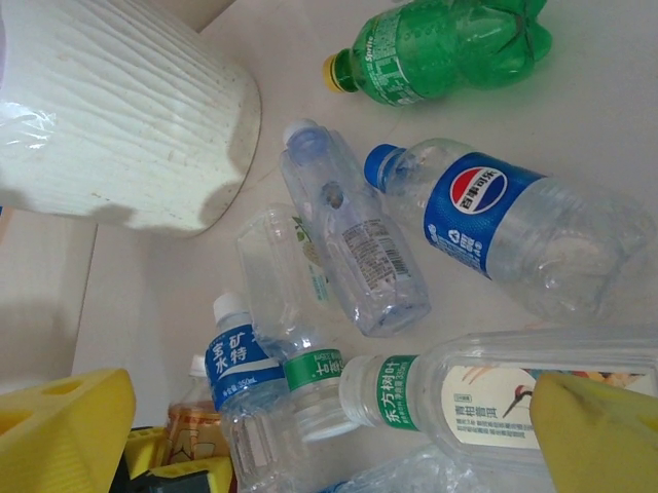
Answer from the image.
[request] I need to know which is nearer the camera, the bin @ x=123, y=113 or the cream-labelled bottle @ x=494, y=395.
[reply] The cream-labelled bottle.
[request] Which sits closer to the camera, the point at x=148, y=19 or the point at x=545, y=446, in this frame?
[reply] The point at x=545, y=446.
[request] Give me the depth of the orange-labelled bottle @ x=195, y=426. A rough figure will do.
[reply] 309 mm.
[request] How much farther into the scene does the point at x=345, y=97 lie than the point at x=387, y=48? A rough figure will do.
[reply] 102 mm.
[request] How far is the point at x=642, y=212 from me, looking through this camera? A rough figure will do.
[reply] 193 mm.
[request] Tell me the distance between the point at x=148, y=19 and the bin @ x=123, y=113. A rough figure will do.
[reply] 88 mm.
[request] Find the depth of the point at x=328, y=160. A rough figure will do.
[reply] 284 mm.
